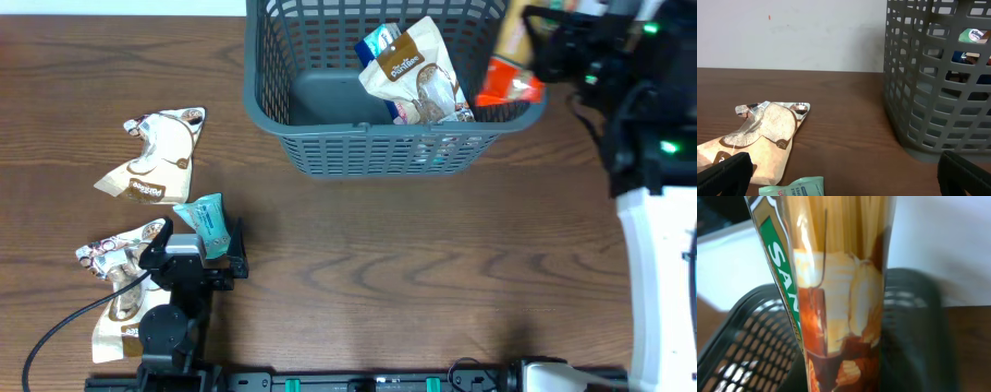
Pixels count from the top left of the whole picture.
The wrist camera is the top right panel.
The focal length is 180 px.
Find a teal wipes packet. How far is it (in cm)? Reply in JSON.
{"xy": [793, 190], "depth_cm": 22.2}
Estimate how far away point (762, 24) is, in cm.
53.9
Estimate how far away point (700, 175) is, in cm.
6.9
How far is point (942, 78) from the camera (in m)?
0.204
